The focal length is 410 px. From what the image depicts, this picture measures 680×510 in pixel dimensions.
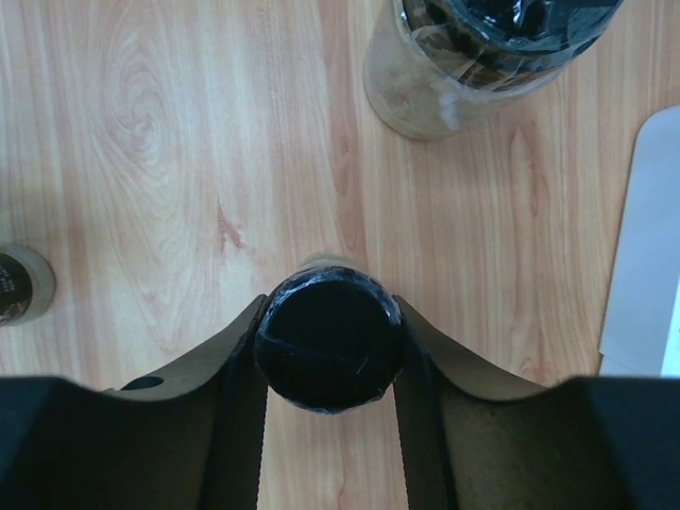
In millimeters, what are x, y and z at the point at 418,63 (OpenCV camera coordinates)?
(26, -60, 130)

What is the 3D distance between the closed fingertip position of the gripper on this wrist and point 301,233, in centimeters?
7.2

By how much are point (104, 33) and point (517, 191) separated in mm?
222

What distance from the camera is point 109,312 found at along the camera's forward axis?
0.690 feet

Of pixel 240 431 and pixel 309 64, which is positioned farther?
pixel 309 64

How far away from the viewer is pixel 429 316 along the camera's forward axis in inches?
8.70

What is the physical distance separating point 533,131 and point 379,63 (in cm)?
9.9

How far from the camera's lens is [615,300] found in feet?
0.71

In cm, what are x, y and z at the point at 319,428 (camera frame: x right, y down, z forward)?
(-0.9, 9.6, 22.3)

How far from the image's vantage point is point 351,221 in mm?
213

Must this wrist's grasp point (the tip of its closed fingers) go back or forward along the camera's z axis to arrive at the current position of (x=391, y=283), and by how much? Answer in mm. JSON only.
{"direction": "forward", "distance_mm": 69}

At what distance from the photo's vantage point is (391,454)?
0.23 m

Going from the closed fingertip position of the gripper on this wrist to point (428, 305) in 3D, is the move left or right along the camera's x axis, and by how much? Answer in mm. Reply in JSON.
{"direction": "right", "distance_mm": 51}

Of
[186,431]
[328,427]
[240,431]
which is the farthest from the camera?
[328,427]

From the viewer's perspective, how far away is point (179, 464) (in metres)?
0.06

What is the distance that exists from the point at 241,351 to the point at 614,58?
0.24m

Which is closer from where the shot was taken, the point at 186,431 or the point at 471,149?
the point at 186,431

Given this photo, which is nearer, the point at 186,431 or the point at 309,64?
the point at 186,431

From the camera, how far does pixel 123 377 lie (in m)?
0.21

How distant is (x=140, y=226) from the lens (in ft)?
0.68

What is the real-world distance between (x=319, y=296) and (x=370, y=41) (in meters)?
0.14

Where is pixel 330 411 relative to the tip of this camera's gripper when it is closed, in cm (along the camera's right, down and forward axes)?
(0.0, 2.3, -3.8)

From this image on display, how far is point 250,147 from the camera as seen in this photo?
0.677 feet

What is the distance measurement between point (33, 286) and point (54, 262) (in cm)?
1.7

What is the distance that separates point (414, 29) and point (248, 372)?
10.6 cm

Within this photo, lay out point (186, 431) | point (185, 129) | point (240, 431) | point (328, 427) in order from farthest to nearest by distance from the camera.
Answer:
point (328, 427) → point (185, 129) → point (240, 431) → point (186, 431)

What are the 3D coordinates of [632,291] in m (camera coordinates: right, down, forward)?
(0.151, 0.020, 0.207)
